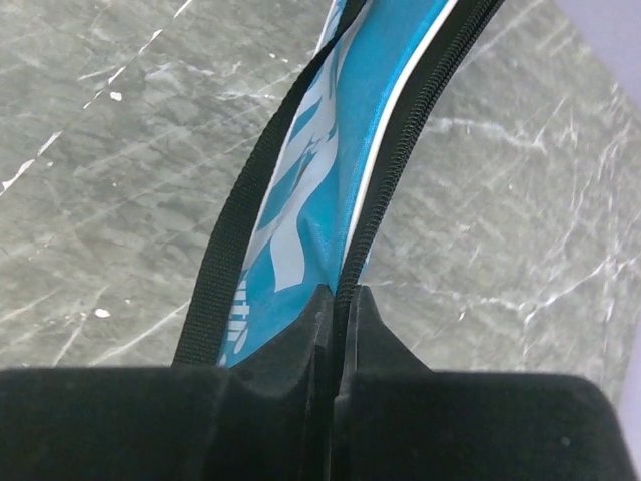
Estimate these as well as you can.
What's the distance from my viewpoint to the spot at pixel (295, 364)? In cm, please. 8 cm or so.
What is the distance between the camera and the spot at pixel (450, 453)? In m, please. 0.03 m or so.
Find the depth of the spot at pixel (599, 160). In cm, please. 52 cm from the camera.
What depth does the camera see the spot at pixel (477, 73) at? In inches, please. Around 18 in.
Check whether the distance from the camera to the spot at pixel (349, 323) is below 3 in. no
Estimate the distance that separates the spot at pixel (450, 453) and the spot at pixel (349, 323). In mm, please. Around 76 mm.
